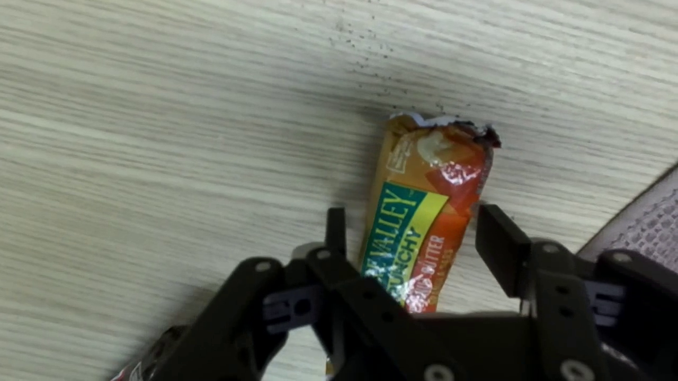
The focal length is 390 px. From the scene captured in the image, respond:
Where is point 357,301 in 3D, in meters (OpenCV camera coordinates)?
(0.004, 0.027, 0.091)

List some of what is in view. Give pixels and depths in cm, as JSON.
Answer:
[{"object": "bar", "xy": [421, 214], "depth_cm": 14.7}]

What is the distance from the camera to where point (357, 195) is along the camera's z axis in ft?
0.573

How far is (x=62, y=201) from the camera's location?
182 mm

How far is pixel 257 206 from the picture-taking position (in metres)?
0.178

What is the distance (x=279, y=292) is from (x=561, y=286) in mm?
74

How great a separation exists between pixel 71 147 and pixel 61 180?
1.8cm

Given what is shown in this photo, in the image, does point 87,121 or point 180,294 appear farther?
point 180,294

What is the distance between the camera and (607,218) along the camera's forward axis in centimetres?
17.2

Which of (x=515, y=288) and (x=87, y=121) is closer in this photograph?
(x=515, y=288)

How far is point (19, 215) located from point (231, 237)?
102 millimetres

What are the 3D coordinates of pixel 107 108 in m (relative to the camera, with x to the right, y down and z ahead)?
(-0.103, -0.034, 0.169)

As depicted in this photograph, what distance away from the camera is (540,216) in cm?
17.3

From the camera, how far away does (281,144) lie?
0.170 metres

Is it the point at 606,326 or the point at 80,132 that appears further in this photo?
the point at 80,132

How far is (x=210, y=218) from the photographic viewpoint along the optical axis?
7.14 inches

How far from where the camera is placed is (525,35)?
152 mm

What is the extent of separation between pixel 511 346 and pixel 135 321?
18.7cm
